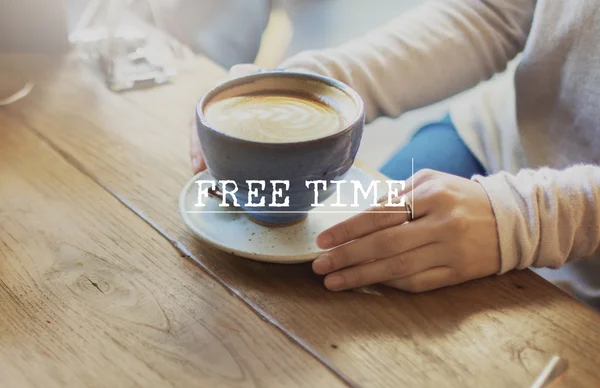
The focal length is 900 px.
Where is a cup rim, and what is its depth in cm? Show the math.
Pixel: (282, 74)
Edges: (196, 104), (364, 106)
Apparent size = √((364 − 196)² + (106 − 104)²) = 168 px
True size ≈ 11.7 cm
Distance = focal length × true size ÷ apparent size = 900 × 11.7 ÷ 168 = 62.7 cm
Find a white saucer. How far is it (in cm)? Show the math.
Pixel: (269, 237)
Edges: (191, 229), (385, 193)
Apparent size = √((385 − 191)² + (229 − 193)²) = 197 px
True size ≈ 13.9 cm
Distance = focal length × true size ÷ apparent size = 900 × 13.9 ÷ 197 = 63.5 cm
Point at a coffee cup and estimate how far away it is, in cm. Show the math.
Pixel: (278, 141)
Edges: (206, 163), (364, 115)
Apparent size = √((364 − 206)² + (163 − 115)²) = 165 px
True size ≈ 11.2 cm
Distance = focal length × true size ÷ apparent size = 900 × 11.2 ÷ 165 = 61.1 cm
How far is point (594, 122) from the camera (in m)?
0.777
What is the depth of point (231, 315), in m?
0.573
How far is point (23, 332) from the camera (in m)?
0.555
